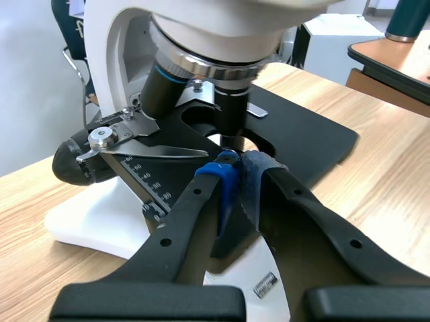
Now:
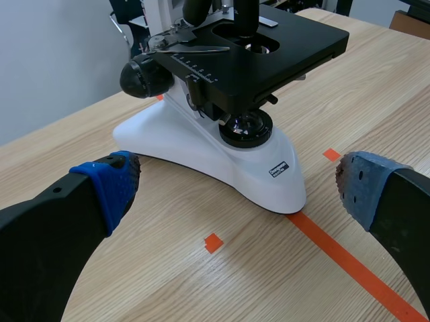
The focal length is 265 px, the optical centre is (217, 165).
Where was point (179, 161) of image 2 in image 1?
hidden
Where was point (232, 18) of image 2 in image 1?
[208, 100]
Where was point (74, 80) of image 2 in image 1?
[16, 116]
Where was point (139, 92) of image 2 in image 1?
[79, 180]
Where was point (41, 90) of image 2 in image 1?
out of view
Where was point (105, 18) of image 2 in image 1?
[59, 52]
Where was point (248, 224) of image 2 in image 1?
out of view
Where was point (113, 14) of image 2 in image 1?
[67, 49]
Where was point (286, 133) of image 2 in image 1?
hidden
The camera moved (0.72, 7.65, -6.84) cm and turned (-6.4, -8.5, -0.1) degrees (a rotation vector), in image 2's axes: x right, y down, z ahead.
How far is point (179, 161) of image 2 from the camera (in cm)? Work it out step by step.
In image 1: hidden, so can't triangulate
Depth by eye ≈ 36.8 cm
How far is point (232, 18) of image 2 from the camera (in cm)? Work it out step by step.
In image 1: (208, 100)
Lens distortion: small
With the camera's turn undone = (208, 100) rotated by (6.4, 8.5, 0.1) degrees = (248, 67)
Disparity in y = 67 − 18 = 49 px
Pixels from centre = 67 − 165 = -98 px
Depth = (focal length × move down − pixels from centre × move ahead) ÷ disparity = (265 × 7.65 − (-98) × (-6.84)) ÷ 49 = (2027.25 − 670.32) ÷ 49 = 1356.93 ÷ 49 = 27.7 cm
